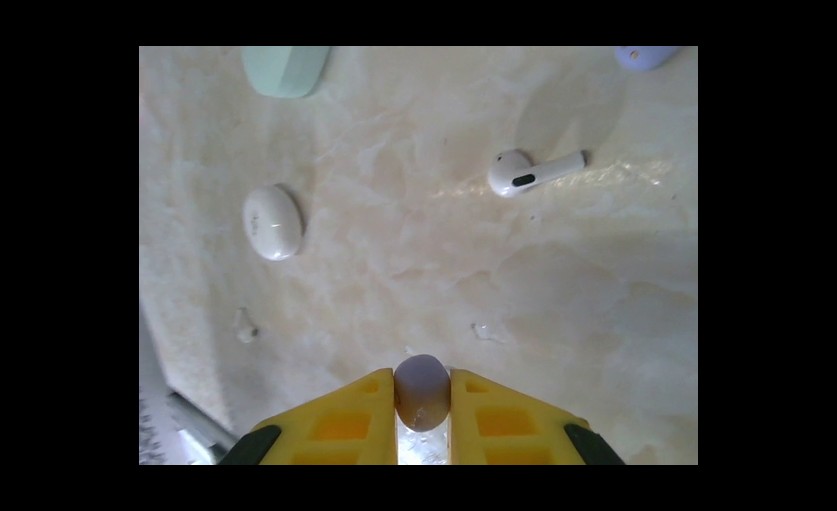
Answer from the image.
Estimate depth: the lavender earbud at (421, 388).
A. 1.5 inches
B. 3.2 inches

B

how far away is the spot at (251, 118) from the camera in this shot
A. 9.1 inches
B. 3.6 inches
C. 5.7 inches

A

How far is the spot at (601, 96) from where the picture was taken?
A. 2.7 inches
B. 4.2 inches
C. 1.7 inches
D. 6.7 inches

B

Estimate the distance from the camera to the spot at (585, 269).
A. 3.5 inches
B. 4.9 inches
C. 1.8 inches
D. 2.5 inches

B

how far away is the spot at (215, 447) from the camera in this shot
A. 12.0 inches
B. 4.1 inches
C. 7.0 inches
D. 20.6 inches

D

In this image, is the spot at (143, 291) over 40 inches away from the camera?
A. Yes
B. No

B

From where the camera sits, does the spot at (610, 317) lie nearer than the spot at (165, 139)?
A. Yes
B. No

A

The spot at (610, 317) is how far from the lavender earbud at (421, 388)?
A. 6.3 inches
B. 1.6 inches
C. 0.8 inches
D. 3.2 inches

D

